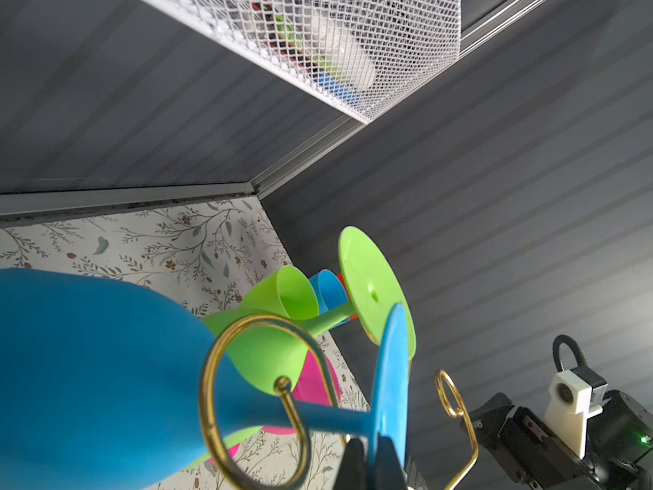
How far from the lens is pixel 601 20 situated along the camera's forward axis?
1.971 feet

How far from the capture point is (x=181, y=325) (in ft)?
0.456

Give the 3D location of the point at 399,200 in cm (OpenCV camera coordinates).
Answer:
(16.7, -9.1, 78.5)

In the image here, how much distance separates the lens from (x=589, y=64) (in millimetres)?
617

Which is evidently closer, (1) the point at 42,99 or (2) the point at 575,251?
(1) the point at 42,99

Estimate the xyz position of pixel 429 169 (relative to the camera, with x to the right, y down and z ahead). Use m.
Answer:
(0.223, -0.151, 0.751)

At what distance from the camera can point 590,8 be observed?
0.605 meters

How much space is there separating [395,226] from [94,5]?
0.623 m

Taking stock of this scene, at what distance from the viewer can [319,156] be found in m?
0.826

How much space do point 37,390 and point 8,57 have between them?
0.276 m

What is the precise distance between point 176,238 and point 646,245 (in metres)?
0.843

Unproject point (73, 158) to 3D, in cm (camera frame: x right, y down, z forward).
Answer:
(-27.7, -8.9, 43.8)

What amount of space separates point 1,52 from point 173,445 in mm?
299

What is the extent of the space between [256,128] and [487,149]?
1.478 ft

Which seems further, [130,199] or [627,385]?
[627,385]

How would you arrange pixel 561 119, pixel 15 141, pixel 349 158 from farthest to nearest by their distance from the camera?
pixel 349 158 → pixel 561 119 → pixel 15 141

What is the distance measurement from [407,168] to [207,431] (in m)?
0.729

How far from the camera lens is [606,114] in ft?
2.027

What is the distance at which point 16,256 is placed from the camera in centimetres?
39.4

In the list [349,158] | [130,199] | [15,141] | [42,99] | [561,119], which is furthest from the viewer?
[349,158]

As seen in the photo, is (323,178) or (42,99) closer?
(42,99)

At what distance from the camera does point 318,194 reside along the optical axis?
0.852 meters

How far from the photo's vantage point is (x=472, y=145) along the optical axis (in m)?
0.712
